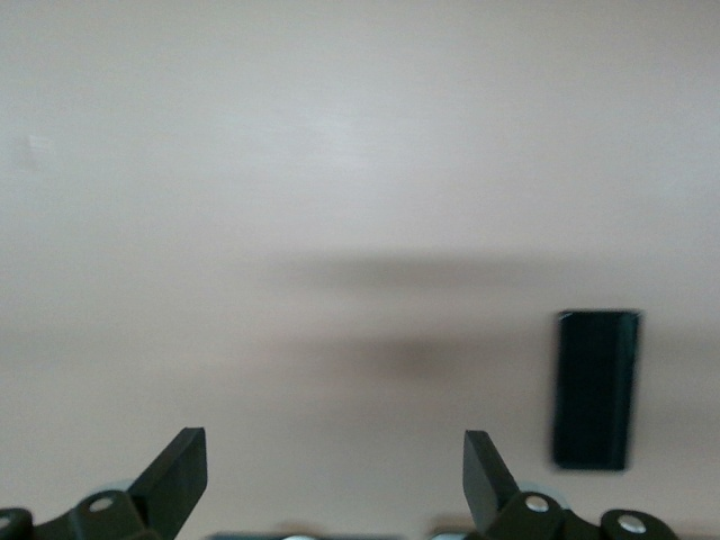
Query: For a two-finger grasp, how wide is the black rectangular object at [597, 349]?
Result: 7.1 cm
